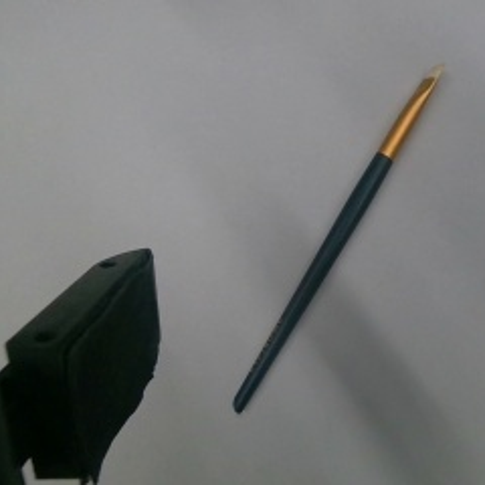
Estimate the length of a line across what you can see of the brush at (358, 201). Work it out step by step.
Physical span ~ 15.5 cm
Edges: (237, 412), (436, 67)
Span in pixels = sqrt((436 - 237)**2 + (412 - 67)**2) = 398 px
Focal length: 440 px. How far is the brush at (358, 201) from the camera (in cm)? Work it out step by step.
Depth = focal length * physical span / span in pixels = 440 * 15.5 / 398 = 17.1 cm
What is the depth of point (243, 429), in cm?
16.7
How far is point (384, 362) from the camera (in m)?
0.17
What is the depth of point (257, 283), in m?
0.17
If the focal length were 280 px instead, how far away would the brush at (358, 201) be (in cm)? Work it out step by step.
Depth = focal length * physical span / span in pixels = 280 * 15.5 / 398 = 10.9 cm
